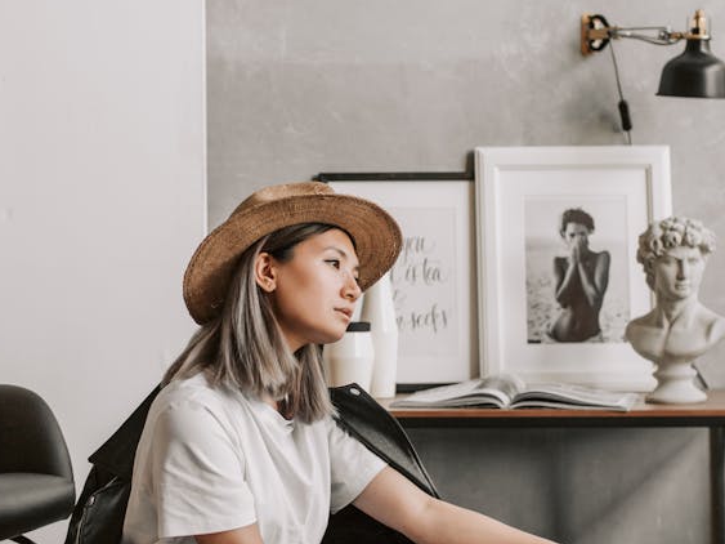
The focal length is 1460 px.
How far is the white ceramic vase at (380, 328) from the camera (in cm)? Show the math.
Edges: (374, 283), (389, 400)
Actual size ≈ 27.0 cm
Size in the image = √((389 - 374)² + (400 - 283)²) = 118 px
Distance from the camera = focal length · actual size / size in the image = 1460 · 27.0 / 118 = 334.1 cm
